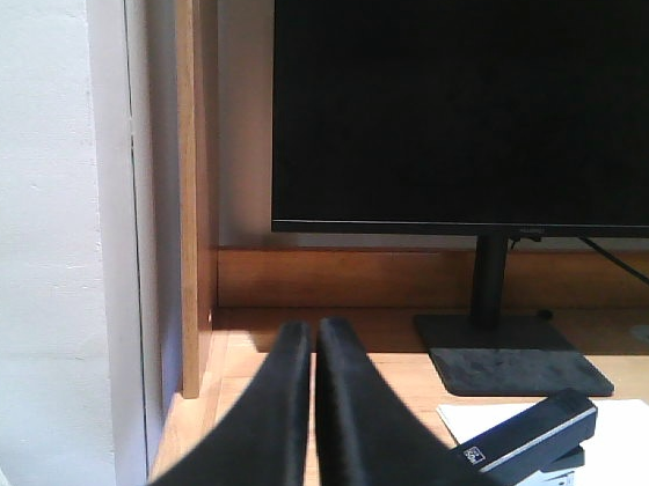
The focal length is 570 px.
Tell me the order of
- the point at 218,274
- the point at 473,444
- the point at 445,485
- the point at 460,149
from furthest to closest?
the point at 218,274, the point at 460,149, the point at 473,444, the point at 445,485

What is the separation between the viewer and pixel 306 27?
0.529 metres

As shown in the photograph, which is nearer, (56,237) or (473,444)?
(473,444)

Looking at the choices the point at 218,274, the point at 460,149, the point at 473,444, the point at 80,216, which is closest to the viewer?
the point at 473,444

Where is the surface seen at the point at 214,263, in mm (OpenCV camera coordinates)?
(-135, 25, 708)

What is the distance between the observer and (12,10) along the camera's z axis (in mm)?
443

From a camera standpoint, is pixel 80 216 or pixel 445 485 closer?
pixel 445 485

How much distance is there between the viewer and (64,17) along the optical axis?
44.8 cm

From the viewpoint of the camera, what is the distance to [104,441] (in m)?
0.562

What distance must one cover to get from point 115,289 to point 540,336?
486 millimetres

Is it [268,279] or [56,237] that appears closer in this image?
[56,237]

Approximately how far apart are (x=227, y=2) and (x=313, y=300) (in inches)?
15.56

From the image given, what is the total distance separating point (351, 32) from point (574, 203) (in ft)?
0.915

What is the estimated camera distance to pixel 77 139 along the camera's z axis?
47.6 cm

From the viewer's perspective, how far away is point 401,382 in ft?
1.984

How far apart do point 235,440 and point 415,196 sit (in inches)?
20.17

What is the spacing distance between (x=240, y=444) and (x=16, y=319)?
519 mm

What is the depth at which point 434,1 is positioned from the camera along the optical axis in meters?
0.527

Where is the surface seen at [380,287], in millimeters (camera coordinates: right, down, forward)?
(75, 60, 775)

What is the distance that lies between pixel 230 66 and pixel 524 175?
383 millimetres

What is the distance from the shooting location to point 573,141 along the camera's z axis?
0.569 metres

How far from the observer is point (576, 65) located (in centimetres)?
55.0

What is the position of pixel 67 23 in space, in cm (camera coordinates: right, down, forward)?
(-20.4, -17.5, 44.9)
